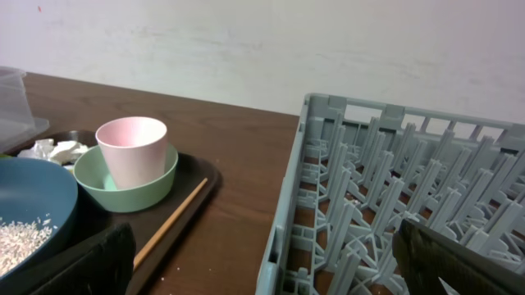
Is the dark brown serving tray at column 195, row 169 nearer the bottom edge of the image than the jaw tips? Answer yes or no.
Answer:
No
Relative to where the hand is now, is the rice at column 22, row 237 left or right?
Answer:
left
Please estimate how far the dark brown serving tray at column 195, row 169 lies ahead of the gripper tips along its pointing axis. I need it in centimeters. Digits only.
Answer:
27.7
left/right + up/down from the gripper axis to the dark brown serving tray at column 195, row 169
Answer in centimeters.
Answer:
9.9 left, then 12.6 down
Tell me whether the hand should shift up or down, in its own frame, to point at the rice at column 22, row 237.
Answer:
down
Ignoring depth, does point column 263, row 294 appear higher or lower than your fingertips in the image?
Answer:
Lower
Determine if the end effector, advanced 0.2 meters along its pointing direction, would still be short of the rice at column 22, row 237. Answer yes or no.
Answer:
No
